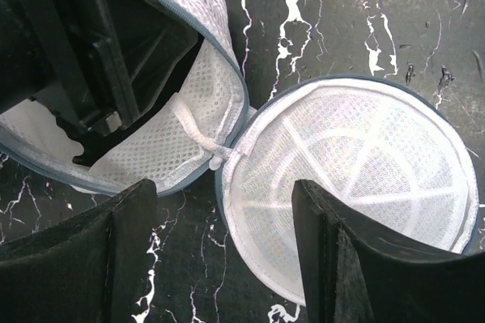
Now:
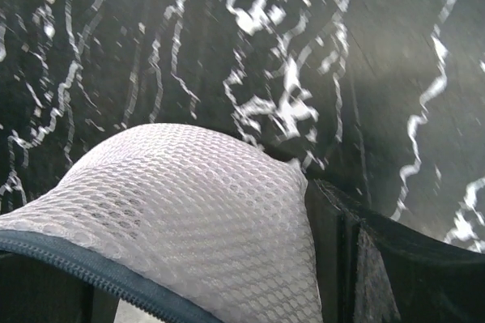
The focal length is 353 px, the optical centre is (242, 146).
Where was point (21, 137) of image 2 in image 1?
hidden
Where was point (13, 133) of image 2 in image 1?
hidden
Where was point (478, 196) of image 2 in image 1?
[286, 29]
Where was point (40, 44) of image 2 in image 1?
hidden
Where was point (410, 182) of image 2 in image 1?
[249, 34]
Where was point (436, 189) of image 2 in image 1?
[263, 33]
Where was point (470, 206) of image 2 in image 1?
[283, 37]
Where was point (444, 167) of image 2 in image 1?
[265, 19]
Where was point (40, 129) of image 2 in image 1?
hidden
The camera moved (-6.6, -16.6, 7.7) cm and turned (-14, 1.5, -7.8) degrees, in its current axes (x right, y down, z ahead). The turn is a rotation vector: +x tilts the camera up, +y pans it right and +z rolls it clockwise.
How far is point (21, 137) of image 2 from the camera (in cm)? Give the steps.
Same point in image 1: hidden, so can't triangulate
Depth by eye ≈ 24.1 cm
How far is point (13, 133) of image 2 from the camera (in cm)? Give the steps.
Same point in image 1: hidden, so can't triangulate
Depth by eye ≈ 24.3 cm
